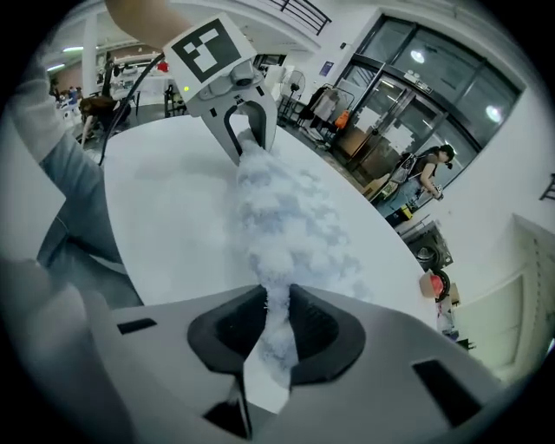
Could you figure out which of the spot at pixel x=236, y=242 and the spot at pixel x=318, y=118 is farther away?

spot at pixel x=318, y=118

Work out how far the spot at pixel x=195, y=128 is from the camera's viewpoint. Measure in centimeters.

26.3

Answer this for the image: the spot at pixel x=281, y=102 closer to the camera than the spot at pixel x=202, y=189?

no

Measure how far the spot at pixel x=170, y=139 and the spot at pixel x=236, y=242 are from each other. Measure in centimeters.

28.5

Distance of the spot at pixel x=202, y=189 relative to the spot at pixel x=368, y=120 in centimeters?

381.4

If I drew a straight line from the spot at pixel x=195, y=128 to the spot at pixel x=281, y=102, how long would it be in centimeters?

444.3

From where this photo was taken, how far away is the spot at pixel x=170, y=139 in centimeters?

21.0

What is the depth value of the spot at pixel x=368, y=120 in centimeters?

229.2

